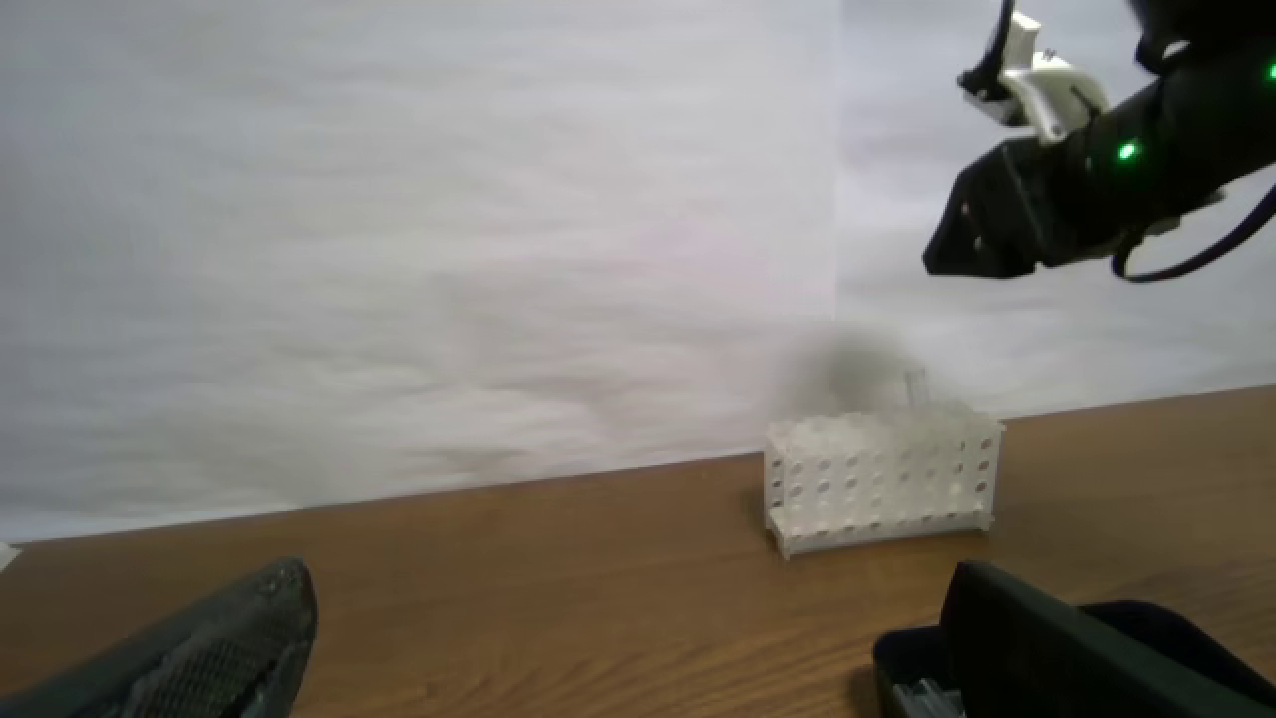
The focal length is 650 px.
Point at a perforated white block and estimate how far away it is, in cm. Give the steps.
Pixel: (880, 477)
Endpoints: (765, 492), (998, 459)
Size in pixels = √((998 − 765)² + (492 − 459)²) = 235 px
Actual size ≈ 18.7 cm
Depth = focal length × actual size / size in pixels = 650 × 18.7 / 235 = 51.7 cm
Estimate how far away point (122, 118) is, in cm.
52.0
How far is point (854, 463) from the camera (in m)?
0.503
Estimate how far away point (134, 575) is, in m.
0.562
